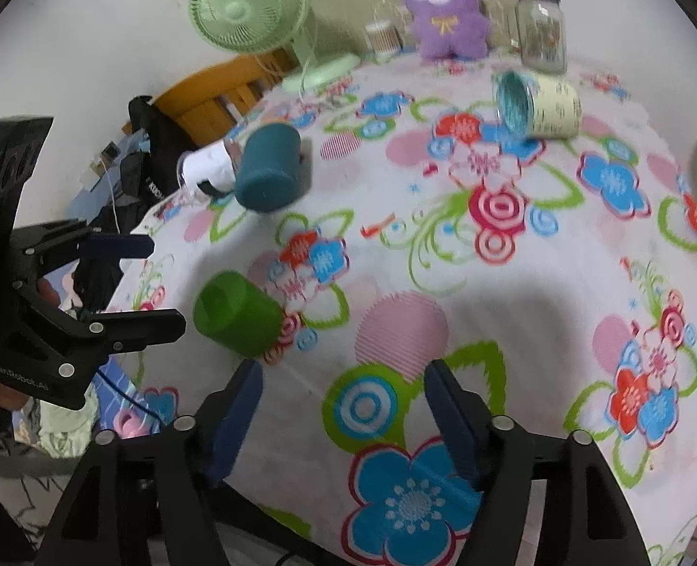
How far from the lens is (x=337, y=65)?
1.477ft

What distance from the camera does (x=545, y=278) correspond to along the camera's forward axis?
159mm

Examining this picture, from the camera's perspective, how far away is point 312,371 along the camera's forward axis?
185 millimetres

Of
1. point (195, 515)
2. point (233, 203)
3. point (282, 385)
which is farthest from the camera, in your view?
point (233, 203)

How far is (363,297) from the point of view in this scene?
7.87 inches

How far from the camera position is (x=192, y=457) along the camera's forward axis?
60 millimetres

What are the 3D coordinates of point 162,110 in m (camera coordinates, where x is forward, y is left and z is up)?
(0.767, 0.668, 0.635)

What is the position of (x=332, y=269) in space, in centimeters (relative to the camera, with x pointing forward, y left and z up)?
(22.1, 1.2, 1.0)

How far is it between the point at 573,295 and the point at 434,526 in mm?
160

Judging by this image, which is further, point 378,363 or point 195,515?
point 378,363

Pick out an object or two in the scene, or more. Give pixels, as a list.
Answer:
- purple plush toy [447,9]
- green fan [249,6]
- glass jar [540,30]

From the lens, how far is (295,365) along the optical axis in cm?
19.1

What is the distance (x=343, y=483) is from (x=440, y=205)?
206mm

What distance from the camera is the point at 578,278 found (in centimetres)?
14.9

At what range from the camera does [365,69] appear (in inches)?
17.19

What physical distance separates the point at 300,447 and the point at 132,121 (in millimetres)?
1274

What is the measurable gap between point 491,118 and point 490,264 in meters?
0.193
